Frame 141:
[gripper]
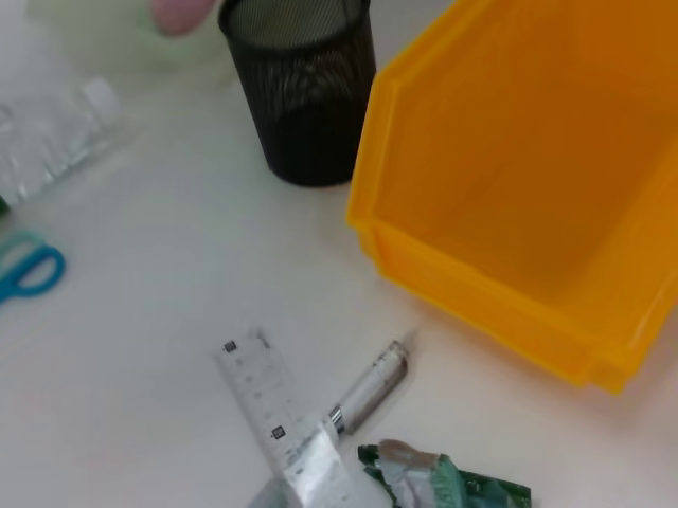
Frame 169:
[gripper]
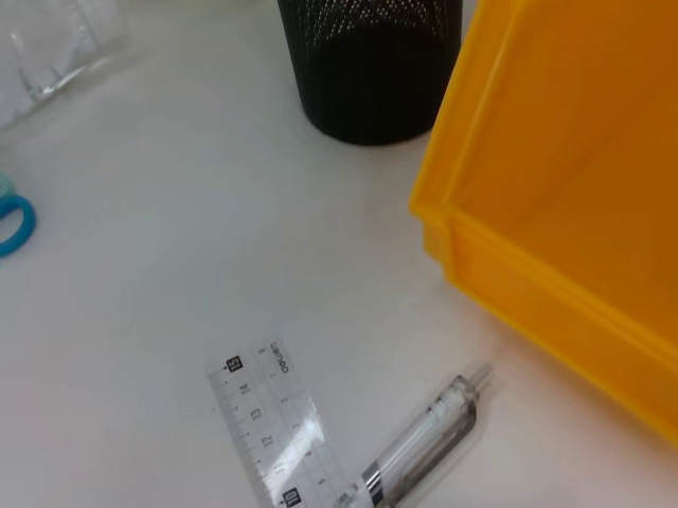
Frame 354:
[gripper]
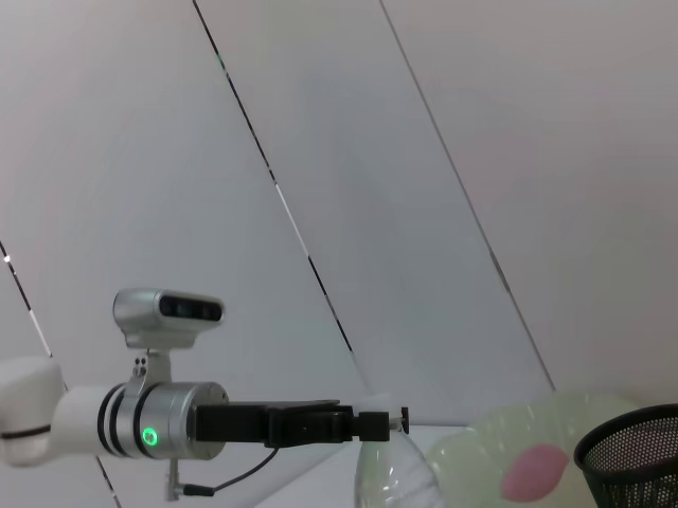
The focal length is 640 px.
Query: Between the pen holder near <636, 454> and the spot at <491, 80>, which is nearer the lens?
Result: the pen holder near <636, 454>
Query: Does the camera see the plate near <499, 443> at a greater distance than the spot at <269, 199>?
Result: no
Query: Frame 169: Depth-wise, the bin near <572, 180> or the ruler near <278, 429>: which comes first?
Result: the ruler
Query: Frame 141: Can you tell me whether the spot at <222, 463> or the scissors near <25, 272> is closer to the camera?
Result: the spot at <222, 463>
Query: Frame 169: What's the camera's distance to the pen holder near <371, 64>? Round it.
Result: 27 centimetres
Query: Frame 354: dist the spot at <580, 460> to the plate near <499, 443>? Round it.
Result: 27 centimetres
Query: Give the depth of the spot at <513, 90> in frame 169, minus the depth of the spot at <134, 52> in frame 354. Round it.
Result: -78 centimetres
